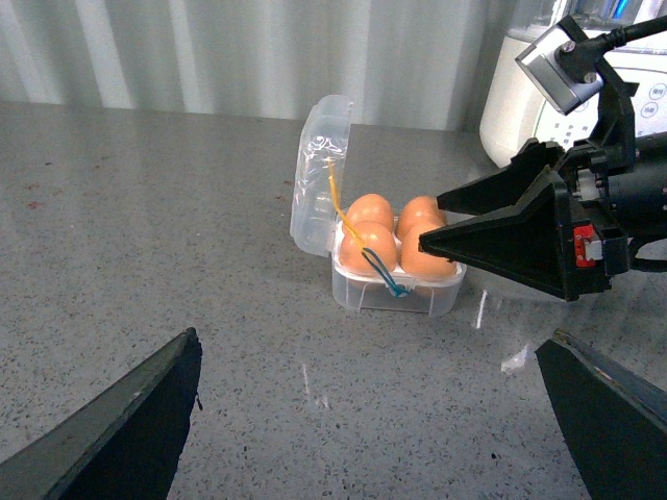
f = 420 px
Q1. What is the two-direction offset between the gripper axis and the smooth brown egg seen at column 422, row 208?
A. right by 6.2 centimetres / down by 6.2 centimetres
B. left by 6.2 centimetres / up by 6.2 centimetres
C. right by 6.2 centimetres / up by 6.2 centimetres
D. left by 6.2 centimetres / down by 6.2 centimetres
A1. A. right by 6.2 centimetres / down by 6.2 centimetres

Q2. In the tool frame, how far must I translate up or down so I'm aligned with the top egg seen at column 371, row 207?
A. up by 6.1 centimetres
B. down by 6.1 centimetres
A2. B. down by 6.1 centimetres

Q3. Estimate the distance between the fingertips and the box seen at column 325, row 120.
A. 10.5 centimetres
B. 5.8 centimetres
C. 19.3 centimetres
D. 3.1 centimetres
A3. C. 19.3 centimetres

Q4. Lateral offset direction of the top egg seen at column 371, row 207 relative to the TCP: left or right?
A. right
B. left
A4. A. right

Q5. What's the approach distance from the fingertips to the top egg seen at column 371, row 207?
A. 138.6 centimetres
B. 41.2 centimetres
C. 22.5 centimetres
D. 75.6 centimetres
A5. C. 22.5 centimetres

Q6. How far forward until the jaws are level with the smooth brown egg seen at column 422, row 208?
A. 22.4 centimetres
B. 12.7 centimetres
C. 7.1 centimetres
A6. A. 22.4 centimetres

